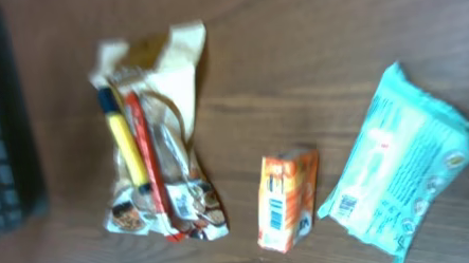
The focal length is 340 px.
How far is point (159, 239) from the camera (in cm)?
41.8
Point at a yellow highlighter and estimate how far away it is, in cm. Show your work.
Location: (126, 143)
Endpoints: (102, 88), (147, 191)
Apparent span = √((147 - 102)² + (191 - 88)²) = 112 px
Physical span ≈ 11.2 cm
Distance = focal length · physical span / apparent span = 340 · 11.2 / 112 = 34.0 cm
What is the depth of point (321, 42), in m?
0.266
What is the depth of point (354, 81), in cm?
25.9
